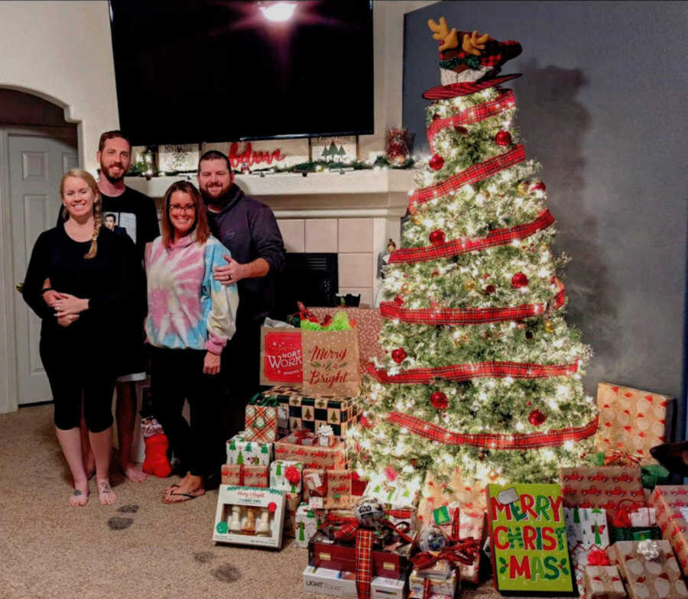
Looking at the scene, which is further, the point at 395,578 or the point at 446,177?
the point at 446,177

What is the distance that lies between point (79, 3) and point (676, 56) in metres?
3.54

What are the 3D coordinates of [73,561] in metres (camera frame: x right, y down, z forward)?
(-1.01, 0.98, 2.65)

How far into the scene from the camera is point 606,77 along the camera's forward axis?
135 inches

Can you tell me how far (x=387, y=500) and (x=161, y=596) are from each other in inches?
35.3

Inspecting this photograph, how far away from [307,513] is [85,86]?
3248 mm

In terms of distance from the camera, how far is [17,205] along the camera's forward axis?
4840 mm

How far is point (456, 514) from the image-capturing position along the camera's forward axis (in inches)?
103

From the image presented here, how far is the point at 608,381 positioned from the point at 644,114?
129 centimetres

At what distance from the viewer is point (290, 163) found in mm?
4359

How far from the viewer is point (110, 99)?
468 cm

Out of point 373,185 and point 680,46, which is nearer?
point 680,46

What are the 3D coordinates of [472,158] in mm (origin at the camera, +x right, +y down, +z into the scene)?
(516, -565, 2848)

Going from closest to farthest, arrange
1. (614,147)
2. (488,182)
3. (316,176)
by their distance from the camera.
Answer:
(488,182) → (614,147) → (316,176)

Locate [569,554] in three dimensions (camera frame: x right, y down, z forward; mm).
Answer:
(780, 884, 2465)

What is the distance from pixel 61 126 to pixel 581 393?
157 inches

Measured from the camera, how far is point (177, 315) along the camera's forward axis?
3.11 m

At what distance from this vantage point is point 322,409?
3074mm

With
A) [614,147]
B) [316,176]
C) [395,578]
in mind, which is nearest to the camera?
[395,578]

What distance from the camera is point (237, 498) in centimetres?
278

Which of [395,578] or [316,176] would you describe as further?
[316,176]

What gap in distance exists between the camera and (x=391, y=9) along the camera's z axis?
423cm

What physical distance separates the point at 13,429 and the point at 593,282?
3541 millimetres
